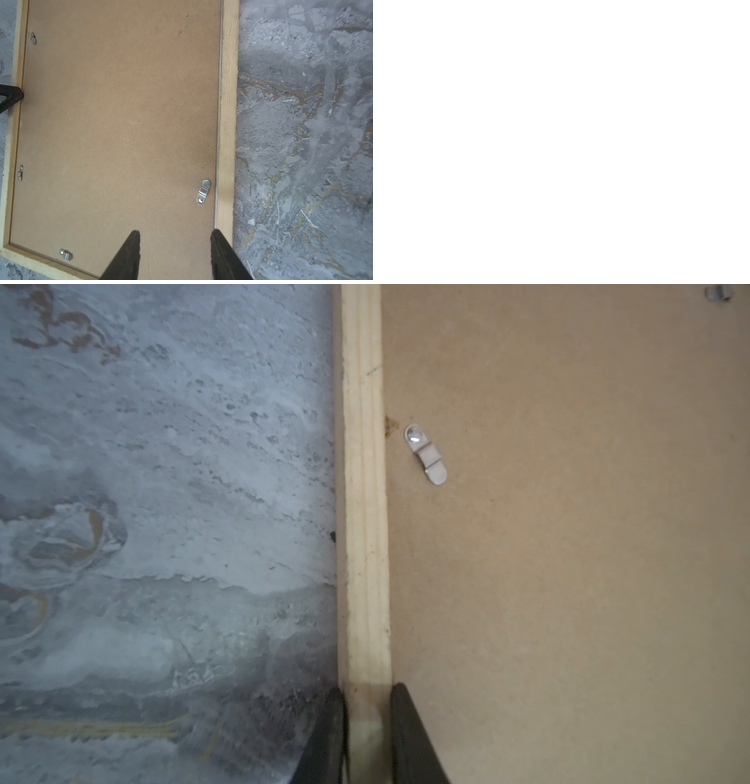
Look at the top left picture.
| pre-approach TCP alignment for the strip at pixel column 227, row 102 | Right 5.2 cm, up 5.1 cm |
